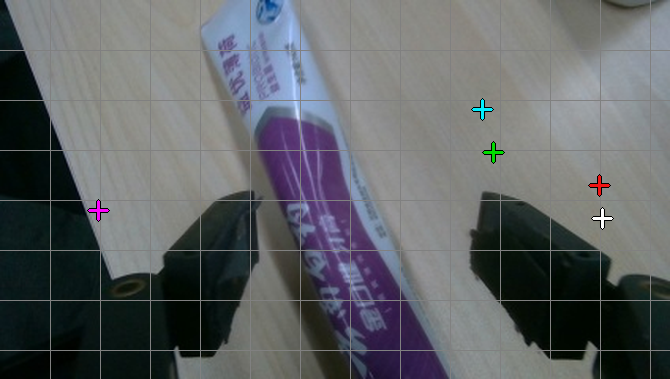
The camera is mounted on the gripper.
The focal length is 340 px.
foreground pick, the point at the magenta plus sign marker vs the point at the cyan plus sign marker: point at the magenta plus sign marker
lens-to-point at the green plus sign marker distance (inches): 6.1
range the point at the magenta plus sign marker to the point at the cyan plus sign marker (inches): 6.4
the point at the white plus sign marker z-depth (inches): 6.1
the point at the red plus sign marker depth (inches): 6.2
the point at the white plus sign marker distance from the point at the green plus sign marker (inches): 2.3
